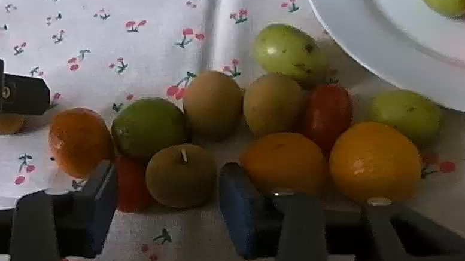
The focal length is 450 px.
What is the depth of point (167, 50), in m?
0.251
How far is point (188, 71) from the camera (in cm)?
23.4
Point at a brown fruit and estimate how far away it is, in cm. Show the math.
Pixel: (180, 175)
Endpoints: (181, 144), (181, 209)
Size in pixels = 209 - 144 = 65 px
Actual size ≈ 2.6 cm
Distance = focal length * actual size / size in pixels = 450 * 2.6 / 65 = 18.0 cm
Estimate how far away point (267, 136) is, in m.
0.168
